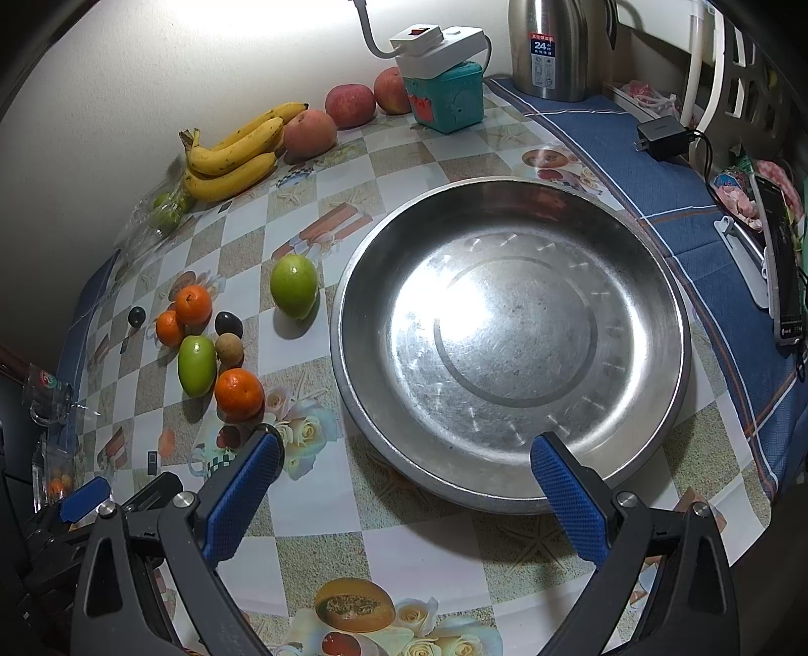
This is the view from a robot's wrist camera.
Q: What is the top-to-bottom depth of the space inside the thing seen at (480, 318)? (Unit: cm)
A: 3.2 cm.
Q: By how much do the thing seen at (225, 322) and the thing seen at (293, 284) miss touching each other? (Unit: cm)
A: 4.7 cm.
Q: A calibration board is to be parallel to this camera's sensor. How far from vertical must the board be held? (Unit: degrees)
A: 60°.
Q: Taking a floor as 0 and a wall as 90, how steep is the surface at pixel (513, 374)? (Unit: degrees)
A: 0°.
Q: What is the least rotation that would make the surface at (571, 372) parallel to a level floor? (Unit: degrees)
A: 1°.
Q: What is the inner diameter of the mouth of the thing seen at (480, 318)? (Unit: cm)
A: 21.7 cm.
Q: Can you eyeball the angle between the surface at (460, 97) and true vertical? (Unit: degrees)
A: 4°.
